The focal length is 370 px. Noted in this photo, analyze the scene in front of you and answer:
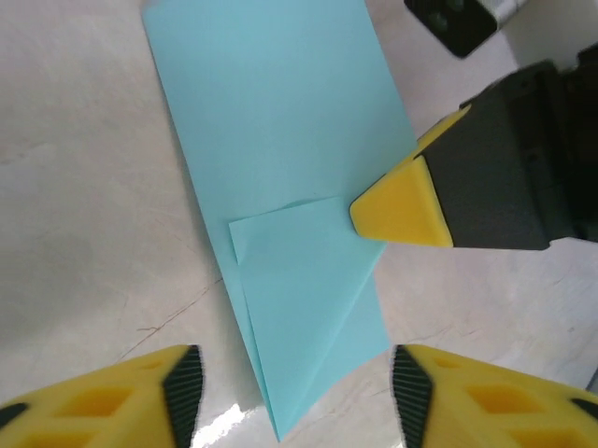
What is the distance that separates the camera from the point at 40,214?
129 mm

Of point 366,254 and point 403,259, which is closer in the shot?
point 366,254

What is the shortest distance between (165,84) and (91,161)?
4.6cm

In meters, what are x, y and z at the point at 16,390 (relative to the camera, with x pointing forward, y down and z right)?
(0.120, 0.055, -0.092)

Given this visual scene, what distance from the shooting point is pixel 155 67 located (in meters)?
0.156

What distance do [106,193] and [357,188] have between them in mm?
115

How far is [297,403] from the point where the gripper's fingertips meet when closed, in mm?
87

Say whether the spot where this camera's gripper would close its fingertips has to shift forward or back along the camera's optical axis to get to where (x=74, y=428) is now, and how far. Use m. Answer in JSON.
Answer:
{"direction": "back", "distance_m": 0.037}

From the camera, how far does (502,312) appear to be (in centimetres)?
29.0

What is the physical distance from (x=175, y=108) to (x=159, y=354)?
0.368 feet

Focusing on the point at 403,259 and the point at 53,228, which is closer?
the point at 53,228

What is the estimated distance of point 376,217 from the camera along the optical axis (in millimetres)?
151

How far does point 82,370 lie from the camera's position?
0.430 ft

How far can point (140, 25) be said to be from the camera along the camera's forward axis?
154 mm

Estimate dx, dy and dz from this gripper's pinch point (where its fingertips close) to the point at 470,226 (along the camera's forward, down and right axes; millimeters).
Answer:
(38, -35, 62)

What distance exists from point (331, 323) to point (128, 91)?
0.447 ft

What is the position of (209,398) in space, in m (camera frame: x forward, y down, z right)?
(0.156, 0.074, -0.036)

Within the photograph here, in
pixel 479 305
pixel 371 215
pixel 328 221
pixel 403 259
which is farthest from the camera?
pixel 479 305

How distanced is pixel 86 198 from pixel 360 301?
0.477 ft

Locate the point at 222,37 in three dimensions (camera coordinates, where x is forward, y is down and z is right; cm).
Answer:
(17.4, -9.0, -3.4)

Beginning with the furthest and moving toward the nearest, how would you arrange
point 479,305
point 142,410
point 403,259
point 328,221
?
point 479,305, point 403,259, point 328,221, point 142,410

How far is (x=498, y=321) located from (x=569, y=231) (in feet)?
0.597

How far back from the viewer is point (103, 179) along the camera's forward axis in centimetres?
14.1

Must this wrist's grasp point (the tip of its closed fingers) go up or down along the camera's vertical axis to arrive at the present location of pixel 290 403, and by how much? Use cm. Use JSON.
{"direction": "down", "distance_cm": 4.5}

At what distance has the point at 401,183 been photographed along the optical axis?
0.447ft

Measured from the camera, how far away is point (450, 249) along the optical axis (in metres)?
0.259

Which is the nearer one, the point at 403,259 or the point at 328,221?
the point at 328,221
